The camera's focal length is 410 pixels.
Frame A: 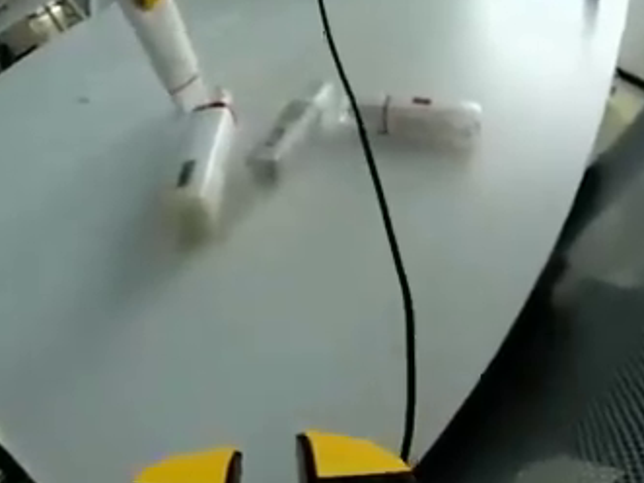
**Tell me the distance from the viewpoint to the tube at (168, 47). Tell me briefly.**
I'd say 14.0 in.

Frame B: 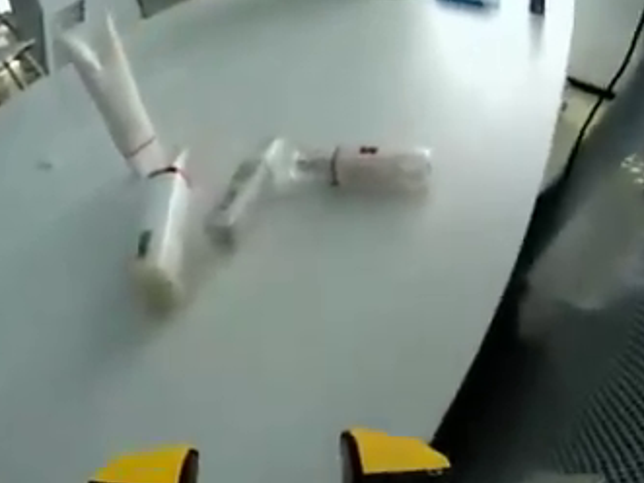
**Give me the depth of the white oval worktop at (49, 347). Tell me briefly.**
The white oval worktop at (49, 347) sits about 10.8 in away.

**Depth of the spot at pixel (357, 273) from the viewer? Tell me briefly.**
Looks like 11.6 in.

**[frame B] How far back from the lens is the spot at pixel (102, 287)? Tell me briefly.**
I'd say 12.3 in.

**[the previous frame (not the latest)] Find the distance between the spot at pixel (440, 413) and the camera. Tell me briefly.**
The camera is 7.8 in from the spot at pixel (440, 413).

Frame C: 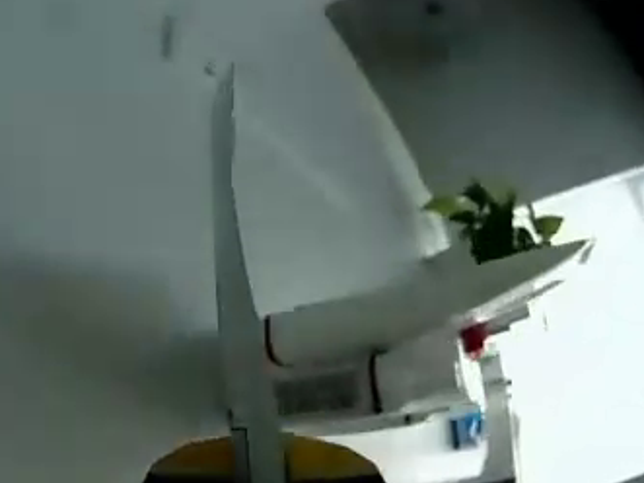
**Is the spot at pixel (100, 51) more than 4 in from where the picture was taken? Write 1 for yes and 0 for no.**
1

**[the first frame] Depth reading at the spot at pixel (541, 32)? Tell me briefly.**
The depth is 18.6 in.

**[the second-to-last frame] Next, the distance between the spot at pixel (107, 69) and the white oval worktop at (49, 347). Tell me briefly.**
About 10.3 in apart.

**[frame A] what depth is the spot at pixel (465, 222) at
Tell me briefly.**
10.8 in, roughly.

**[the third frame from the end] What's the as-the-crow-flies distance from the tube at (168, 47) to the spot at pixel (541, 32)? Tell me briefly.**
Close to 19.4 in.

